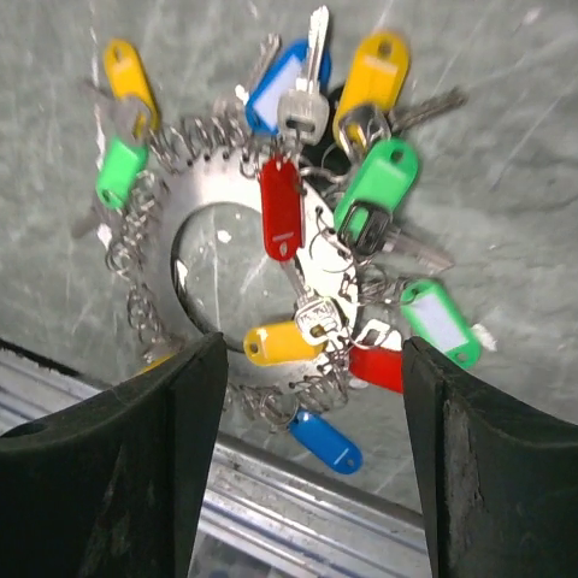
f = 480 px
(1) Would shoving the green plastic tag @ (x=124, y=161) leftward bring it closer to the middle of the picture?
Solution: no
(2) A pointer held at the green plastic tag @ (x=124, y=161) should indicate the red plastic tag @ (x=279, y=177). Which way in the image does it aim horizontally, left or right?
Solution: right
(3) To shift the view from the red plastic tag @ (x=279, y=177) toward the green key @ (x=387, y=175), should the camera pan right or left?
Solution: right
